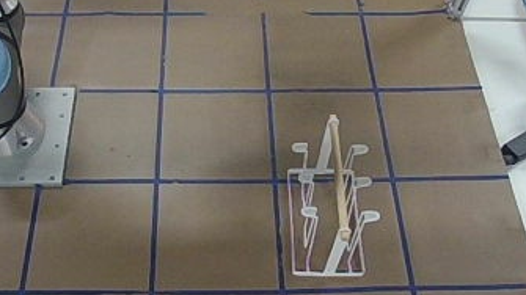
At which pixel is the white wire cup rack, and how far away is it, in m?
(327, 220), 1.132 m
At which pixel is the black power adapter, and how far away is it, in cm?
(511, 151), 127.0 cm
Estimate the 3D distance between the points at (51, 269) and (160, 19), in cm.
68.2
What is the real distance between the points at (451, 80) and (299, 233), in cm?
54.1
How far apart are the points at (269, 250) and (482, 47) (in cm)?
83.9
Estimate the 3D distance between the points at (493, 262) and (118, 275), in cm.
70.5
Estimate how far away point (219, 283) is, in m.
1.071
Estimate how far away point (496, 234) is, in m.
1.115
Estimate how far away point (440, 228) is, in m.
1.120
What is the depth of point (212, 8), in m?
1.431
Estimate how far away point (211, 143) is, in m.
1.228
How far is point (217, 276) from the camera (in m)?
1.078
